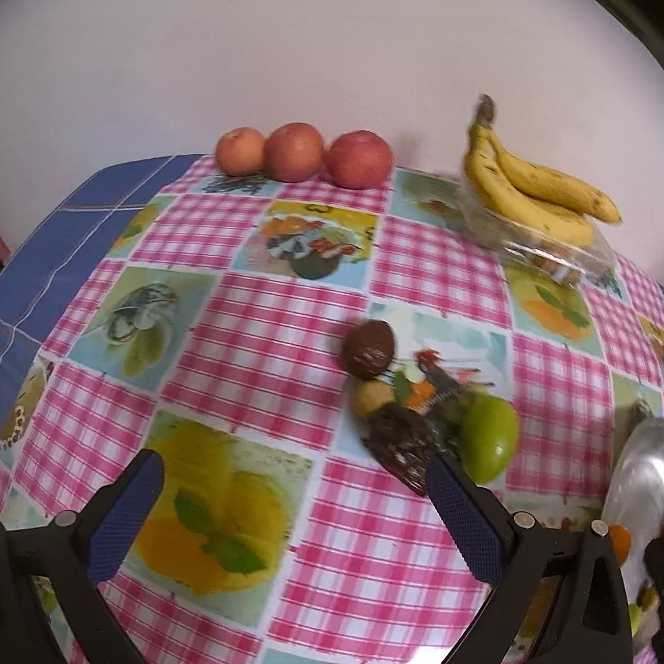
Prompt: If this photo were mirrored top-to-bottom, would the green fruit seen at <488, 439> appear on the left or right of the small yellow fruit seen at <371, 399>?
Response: right

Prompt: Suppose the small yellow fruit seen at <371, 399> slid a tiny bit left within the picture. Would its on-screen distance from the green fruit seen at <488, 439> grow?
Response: yes

